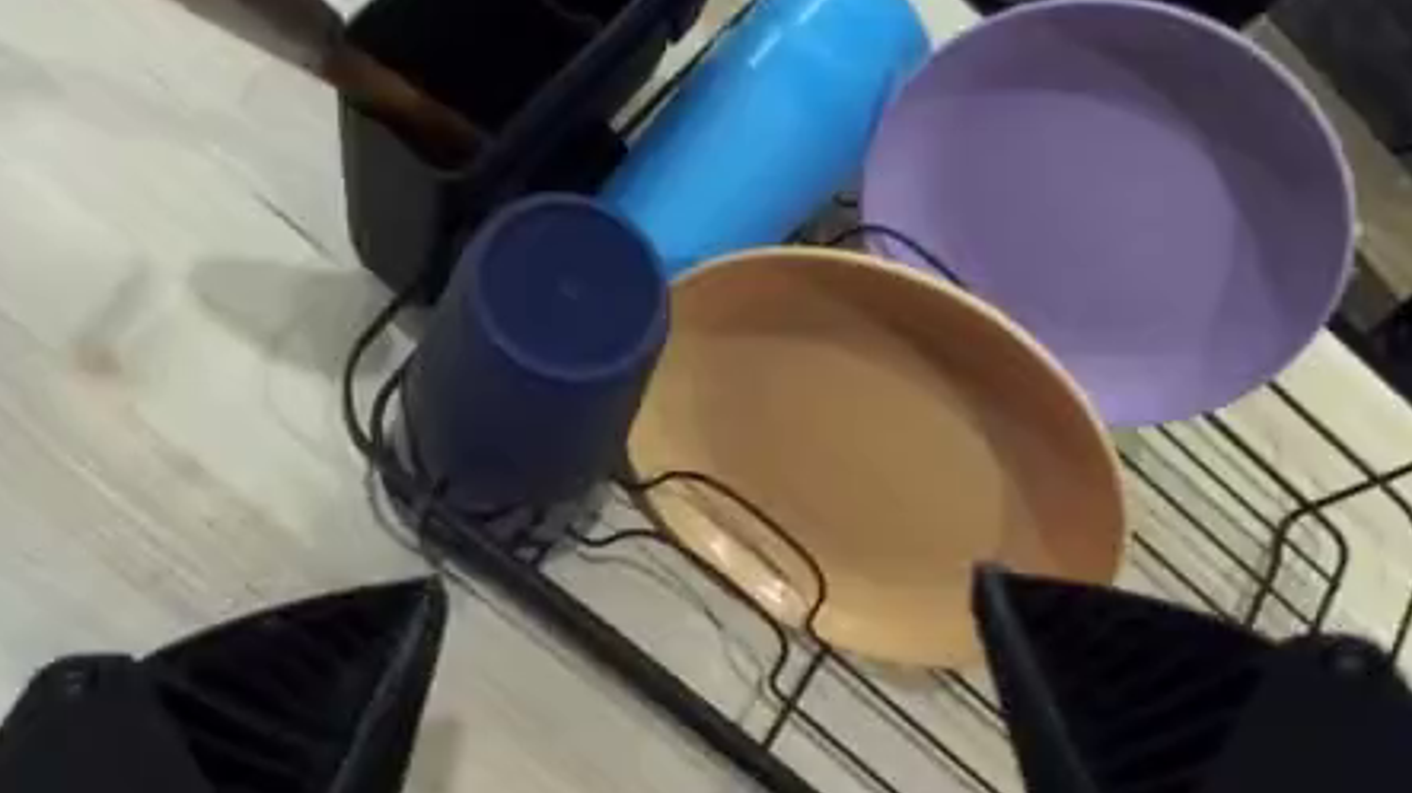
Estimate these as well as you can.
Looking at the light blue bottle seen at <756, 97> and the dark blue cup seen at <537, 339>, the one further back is the light blue bottle.
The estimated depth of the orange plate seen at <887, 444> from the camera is 38.6 cm.
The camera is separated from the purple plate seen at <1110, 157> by 42.8 cm.
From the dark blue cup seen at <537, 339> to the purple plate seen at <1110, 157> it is 25.3 cm.
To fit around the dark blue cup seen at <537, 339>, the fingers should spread 6.0 cm.
